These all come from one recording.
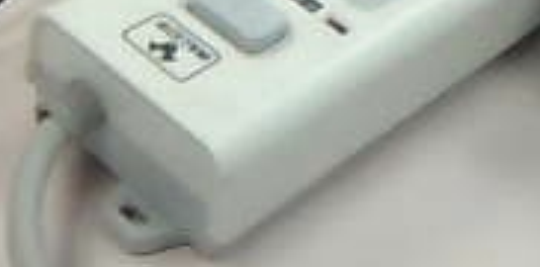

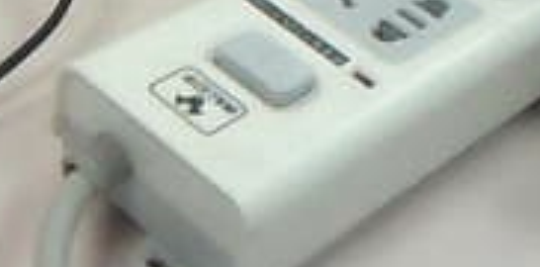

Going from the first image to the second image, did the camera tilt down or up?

up

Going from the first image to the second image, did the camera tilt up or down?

up

